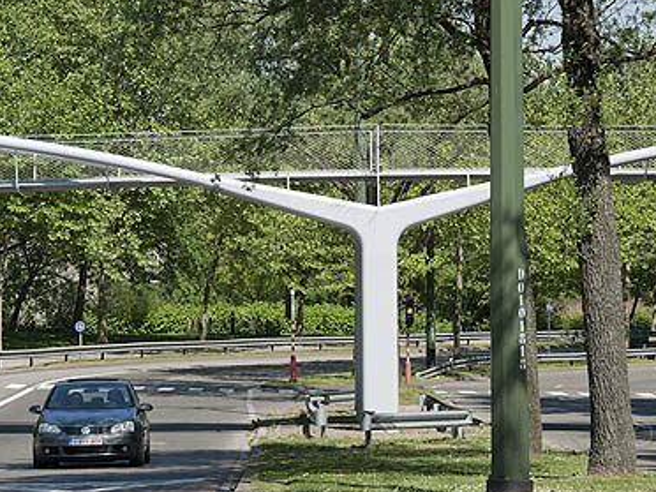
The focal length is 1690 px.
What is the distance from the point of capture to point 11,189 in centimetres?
3689

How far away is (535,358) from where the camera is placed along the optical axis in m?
25.6

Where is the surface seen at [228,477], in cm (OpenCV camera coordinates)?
(-136, 316, 2301)

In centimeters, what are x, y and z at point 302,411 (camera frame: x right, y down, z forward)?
(-56, 364, 3701)

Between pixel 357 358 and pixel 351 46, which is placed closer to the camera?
pixel 351 46

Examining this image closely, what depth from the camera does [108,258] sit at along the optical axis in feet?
233

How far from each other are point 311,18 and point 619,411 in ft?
22.3

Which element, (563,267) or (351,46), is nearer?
(351,46)

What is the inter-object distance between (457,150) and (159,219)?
4202 cm

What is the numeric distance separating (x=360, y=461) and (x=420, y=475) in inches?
126

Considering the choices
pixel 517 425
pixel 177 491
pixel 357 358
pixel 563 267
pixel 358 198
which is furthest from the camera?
pixel 563 267

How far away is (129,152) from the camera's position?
44.0 meters

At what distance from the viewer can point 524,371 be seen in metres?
15.3

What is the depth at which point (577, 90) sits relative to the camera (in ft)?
67.3

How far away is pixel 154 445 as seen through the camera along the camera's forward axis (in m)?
31.0

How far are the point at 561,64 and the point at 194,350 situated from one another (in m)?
56.7

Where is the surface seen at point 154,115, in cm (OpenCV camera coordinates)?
(-780, -586, 7580)

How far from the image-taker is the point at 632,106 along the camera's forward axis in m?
24.0

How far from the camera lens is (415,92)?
85.9 ft

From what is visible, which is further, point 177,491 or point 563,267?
point 563,267

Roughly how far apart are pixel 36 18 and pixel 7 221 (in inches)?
390

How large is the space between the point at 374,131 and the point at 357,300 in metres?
4.05

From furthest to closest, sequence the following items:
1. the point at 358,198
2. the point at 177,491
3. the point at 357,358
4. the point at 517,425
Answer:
the point at 358,198
the point at 357,358
the point at 177,491
the point at 517,425
